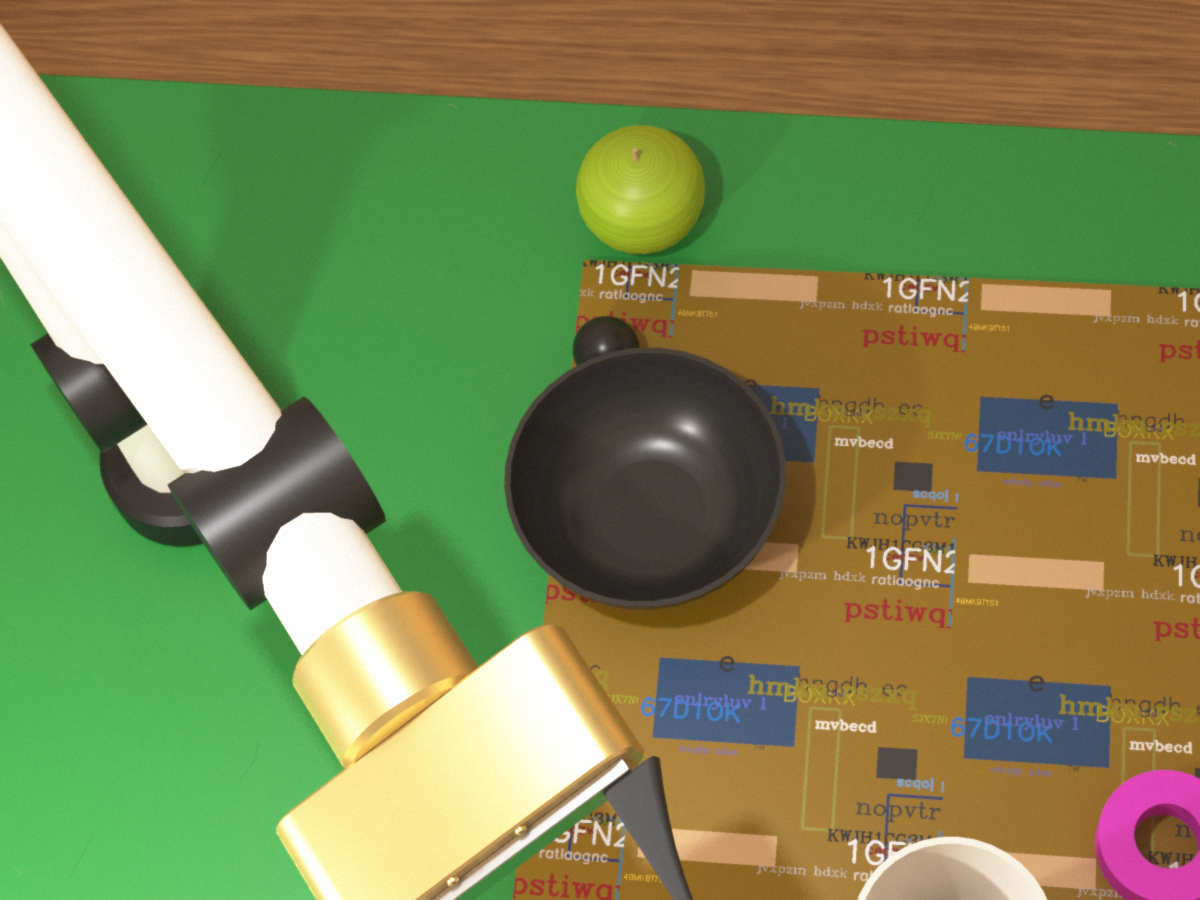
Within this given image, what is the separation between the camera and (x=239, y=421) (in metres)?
1.138

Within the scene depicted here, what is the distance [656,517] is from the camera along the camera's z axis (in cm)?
143.1

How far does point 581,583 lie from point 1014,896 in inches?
10.90

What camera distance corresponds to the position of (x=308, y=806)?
1109mm

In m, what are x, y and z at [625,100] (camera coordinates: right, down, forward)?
(0.021, -0.288, 2.294)

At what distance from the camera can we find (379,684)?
3.586 feet

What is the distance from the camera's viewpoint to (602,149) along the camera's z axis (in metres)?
1.460

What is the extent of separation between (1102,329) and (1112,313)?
0.036 feet

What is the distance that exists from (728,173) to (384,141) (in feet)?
0.631

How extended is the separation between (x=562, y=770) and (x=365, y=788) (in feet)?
0.272

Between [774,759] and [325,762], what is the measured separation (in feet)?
0.740

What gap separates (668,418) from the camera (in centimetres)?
144.3

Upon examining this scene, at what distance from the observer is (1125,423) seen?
1.435 metres

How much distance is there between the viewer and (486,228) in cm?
151.5

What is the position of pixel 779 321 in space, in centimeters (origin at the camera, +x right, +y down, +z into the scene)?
(9.5, -6.8, 147.5)

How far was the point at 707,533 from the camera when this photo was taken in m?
1.424

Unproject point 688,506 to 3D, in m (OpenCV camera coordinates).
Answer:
(0.046, 0.029, 1.432)

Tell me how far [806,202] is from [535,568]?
254 millimetres
